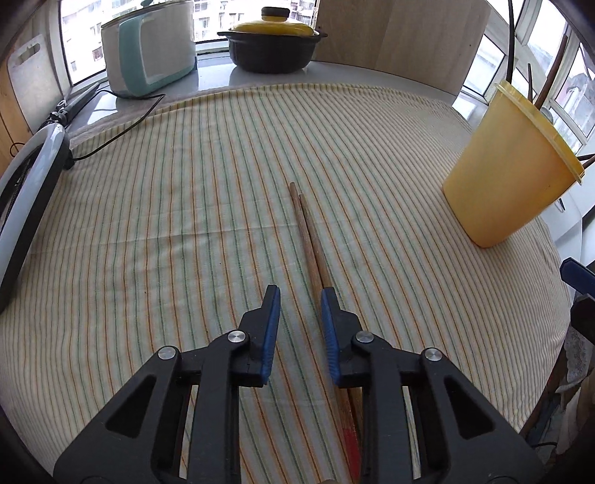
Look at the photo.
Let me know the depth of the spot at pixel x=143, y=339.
approx. 0.102 m
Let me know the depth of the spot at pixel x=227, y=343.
approx. 0.072 m
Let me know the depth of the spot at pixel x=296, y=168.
approx. 0.189 m
